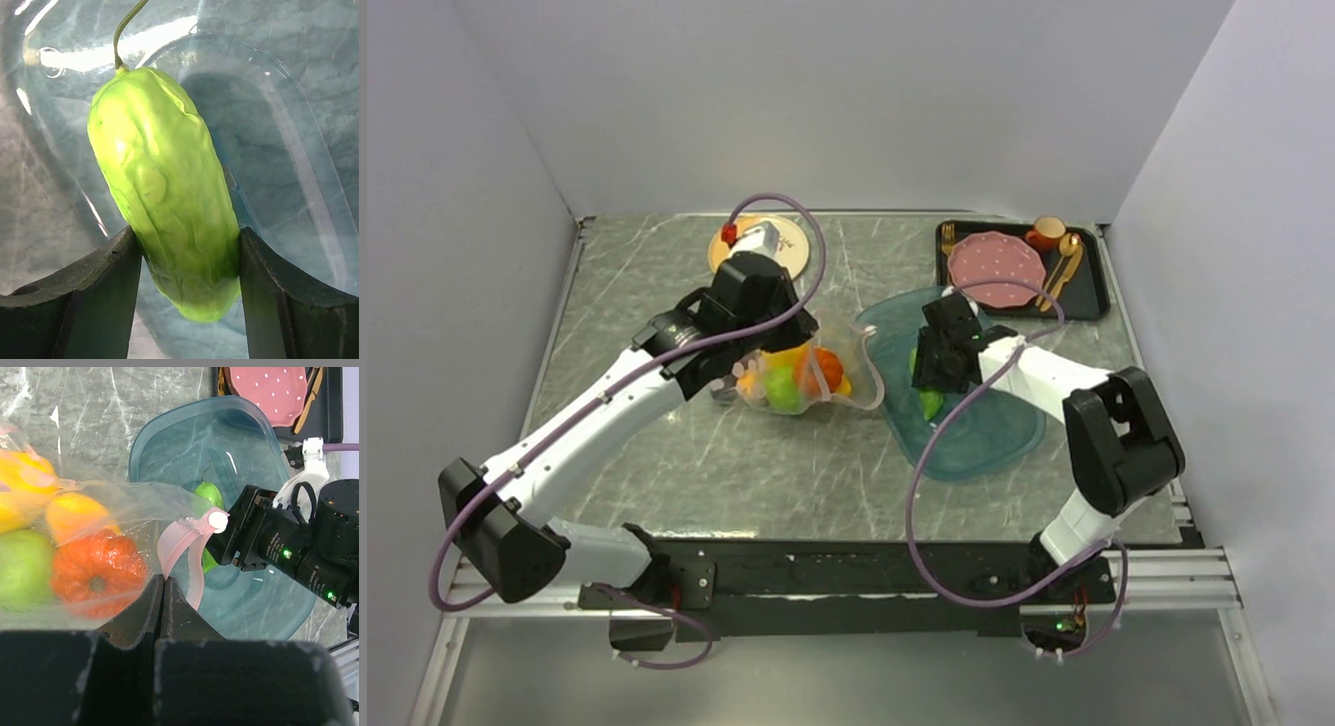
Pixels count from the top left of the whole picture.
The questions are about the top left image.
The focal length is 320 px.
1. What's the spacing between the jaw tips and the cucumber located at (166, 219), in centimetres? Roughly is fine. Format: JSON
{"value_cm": 4}
